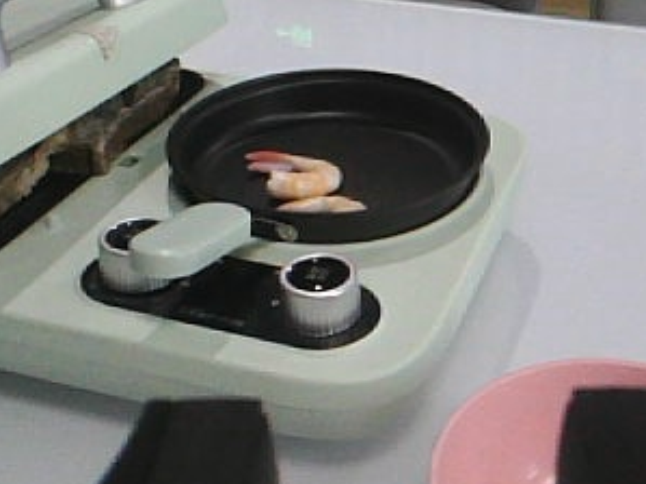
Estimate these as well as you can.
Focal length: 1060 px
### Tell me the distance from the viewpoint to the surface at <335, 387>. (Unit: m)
0.409 m

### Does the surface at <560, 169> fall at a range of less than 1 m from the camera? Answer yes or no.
Yes

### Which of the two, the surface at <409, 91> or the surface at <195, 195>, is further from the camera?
The surface at <409, 91>

